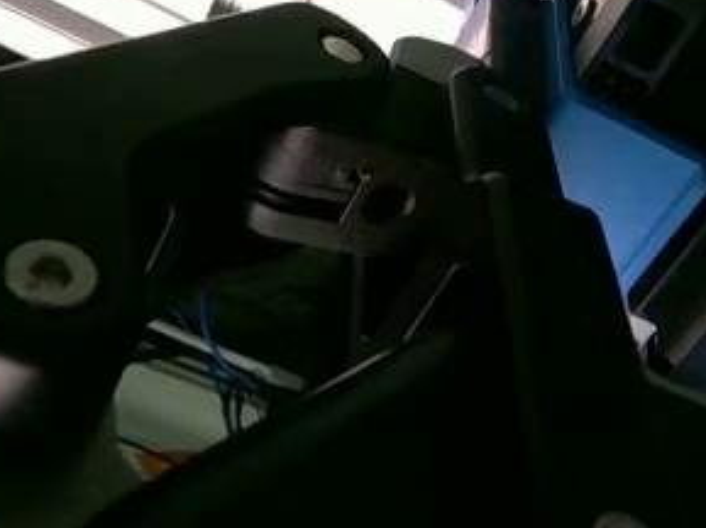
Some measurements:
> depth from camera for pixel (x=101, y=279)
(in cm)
approximately 7.4 centimeters
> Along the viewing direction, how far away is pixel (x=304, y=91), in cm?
approximately 10.2 centimeters
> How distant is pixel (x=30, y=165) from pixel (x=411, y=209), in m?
approximately 0.042 meters
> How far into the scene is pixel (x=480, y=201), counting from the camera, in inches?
approximately 3.7 inches
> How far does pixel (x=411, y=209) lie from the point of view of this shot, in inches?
approximately 4.3 inches
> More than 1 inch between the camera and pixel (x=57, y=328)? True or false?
true
